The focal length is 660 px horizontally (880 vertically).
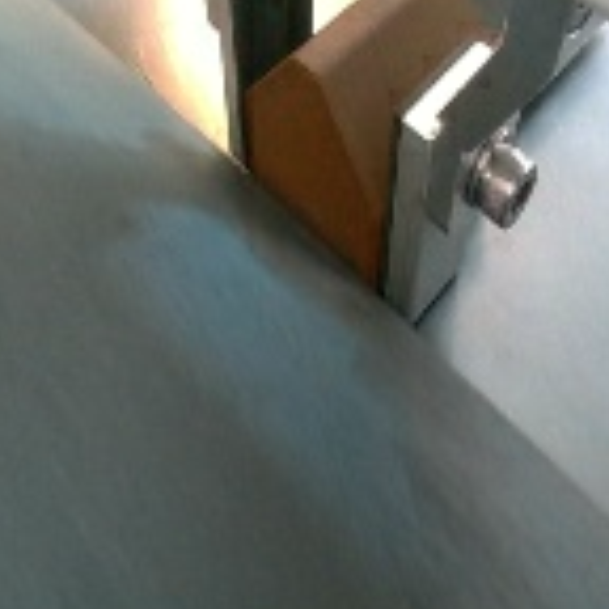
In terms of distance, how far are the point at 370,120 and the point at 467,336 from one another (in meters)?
0.04

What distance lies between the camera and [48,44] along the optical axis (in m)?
0.15

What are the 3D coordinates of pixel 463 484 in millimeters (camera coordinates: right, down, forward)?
(22, 19, 91)

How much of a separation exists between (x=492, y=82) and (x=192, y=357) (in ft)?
0.22

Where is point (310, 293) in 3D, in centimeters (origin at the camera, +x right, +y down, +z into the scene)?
(0.1, -0.1, 11.6)

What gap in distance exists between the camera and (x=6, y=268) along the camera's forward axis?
6.8cm

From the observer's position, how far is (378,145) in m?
0.13

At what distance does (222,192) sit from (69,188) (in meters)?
0.04

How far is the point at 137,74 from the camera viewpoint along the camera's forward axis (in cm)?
18.2

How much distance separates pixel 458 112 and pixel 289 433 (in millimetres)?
61

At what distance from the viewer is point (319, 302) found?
0.12 m

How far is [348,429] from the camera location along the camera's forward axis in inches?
3.33

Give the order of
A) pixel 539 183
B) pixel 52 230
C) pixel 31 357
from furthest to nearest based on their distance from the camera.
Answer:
1. pixel 539 183
2. pixel 52 230
3. pixel 31 357

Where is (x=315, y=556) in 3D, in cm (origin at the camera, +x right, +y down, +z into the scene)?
(0.1, 1.8, 6.1)

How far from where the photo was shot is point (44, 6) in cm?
17.4

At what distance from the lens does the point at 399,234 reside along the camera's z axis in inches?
5.14

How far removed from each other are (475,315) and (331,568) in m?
0.09

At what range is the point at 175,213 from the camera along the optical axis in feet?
0.35

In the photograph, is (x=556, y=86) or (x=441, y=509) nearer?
(x=441, y=509)

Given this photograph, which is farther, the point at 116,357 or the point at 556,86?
the point at 556,86

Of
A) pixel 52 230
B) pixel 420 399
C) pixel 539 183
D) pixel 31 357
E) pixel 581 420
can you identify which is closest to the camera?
pixel 31 357

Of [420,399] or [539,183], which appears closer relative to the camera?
[420,399]

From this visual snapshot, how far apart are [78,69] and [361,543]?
110 millimetres
